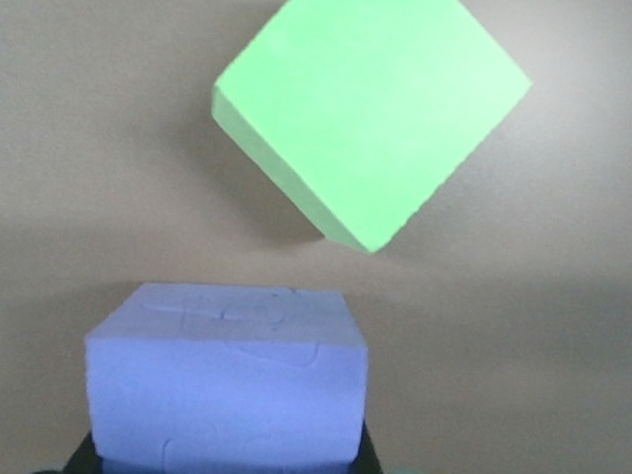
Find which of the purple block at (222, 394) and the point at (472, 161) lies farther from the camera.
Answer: The point at (472, 161)
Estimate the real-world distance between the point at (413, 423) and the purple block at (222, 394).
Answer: Around 0.114 m
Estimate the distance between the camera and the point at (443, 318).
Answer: Around 0.210 m
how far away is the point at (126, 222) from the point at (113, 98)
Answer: Around 0.043 m
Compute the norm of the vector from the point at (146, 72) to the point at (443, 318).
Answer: Around 0.138 m
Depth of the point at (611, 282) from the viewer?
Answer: Around 0.220 m
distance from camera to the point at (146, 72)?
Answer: Around 0.186 m
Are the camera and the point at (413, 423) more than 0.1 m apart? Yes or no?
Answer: Yes
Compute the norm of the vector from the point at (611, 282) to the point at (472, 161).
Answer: Around 0.072 m
